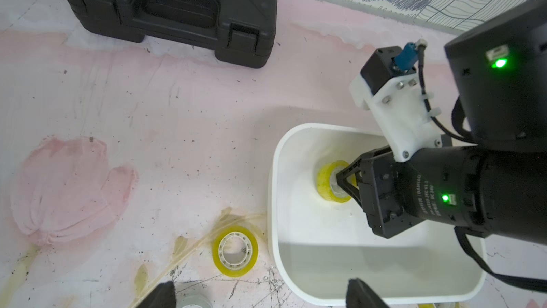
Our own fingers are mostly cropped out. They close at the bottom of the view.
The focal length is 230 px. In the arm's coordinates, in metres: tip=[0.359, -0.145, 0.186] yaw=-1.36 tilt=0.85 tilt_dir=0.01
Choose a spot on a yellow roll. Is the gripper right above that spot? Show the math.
Yellow roll: at (229, 269)
Where the gripper would land: (229, 272)
Gap right in the image ~ 0.001 m
Gap up in the image ~ 0.003 m
Image right, in the arm's axes = (cos(yaw), sin(yaw)) = (cos(-1.36), sin(-1.36)) = (0.209, -0.978)
Image up, in the arm's axes = (-sin(yaw), cos(yaw)) = (0.978, 0.209)
Move = gap right * image right + gap up * image up = 0.001 * (0.209, -0.978) + 0.003 * (0.978, 0.209) = (0.003, 0.000) m
Target = tip + move = (0.359, -0.145) + (0.003, 0.000) = (0.362, -0.145) m
Length of the move = sqrt(0.003**2 + 0.000**2) = 0.003 m
Lined up (within 0.02 m)? 0.003 < 0.02, so yes
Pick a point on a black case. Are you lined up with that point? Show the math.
Black case: at (202, 5)
Where the gripper would land: (229, 272)
Gap right in the image ~ -0.048 m
Gap up in the image ~ 0.280 m
Image right, in the arm's axes = (cos(yaw), sin(yaw)) = (cos(-1.36), sin(-1.36)) = (0.209, -0.978)
Image up, in the arm's axes = (-sin(yaw), cos(yaw)) = (0.978, 0.209)
Move = gap right * image right + gap up * image up = -0.048 * (0.209, -0.978) + 0.280 * (0.978, 0.209) = (0.264, 0.105) m
Target = tip + move = (0.359, -0.145) + (0.264, 0.105) = (0.623, -0.040) m
Length of the move = sqrt(0.264**2 + 0.105**2) = 0.284 m
Lined up (within 0.02 m)? 0.284 >= 0.02, so no
